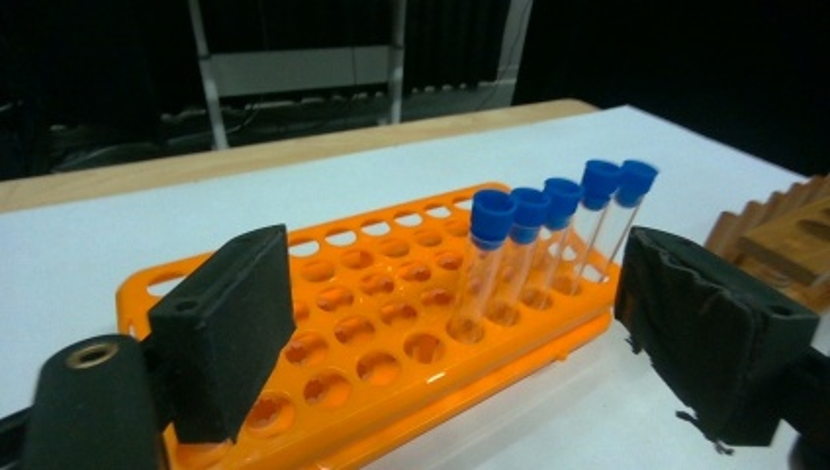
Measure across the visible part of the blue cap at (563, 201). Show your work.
Physical size ≈ 2.1 cm
Opposite edges: (563, 179), (563, 226)
Size in pixels = 226 − 179 = 47 px
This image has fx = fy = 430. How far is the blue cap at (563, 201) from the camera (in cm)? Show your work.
Depth = focal length × physical size ÷ size in pixels = 430 × 2.1 ÷ 47 = 19.2 cm
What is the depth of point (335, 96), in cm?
225.1
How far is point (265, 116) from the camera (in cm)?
203.8
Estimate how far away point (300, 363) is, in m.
0.183
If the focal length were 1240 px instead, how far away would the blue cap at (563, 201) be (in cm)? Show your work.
Depth = focal length × physical size ÷ size in pixels = 1240 × 2.1 ÷ 47 = 55.4 cm
